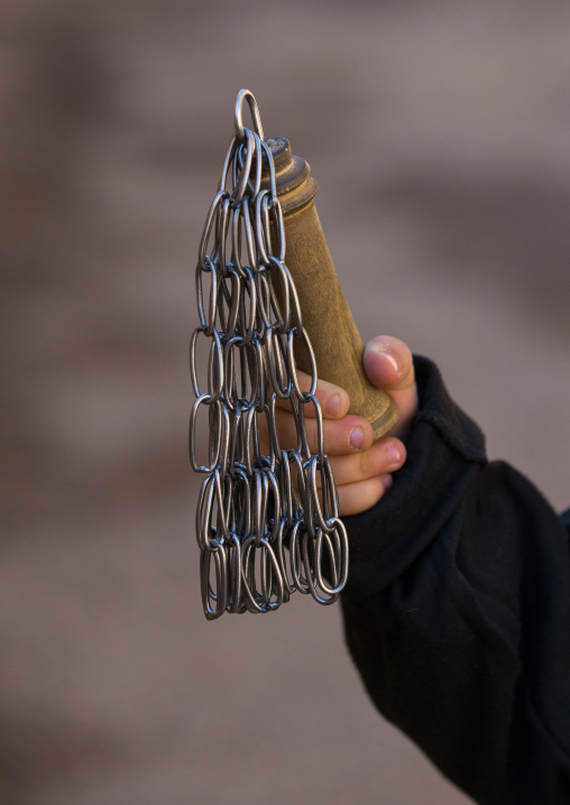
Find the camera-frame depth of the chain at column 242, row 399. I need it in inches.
That's 20.9in.
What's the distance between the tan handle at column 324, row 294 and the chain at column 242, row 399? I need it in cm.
Approximately 5.5cm.
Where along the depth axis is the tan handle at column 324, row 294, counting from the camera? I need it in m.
Looks like 0.543m.
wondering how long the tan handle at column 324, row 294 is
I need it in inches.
5.1in.
